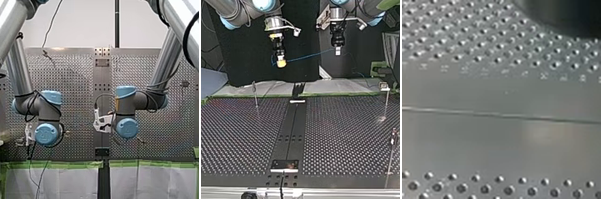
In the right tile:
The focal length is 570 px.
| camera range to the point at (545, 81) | 58.2 cm |
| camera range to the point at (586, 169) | 51.7 cm |
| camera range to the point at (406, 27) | 63.6 cm |
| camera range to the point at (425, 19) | 64.2 cm |
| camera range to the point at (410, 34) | 63.0 cm |
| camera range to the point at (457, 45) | 61.7 cm |
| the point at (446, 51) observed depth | 61.3 cm |
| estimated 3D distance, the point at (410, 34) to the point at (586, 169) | 24.3 cm |
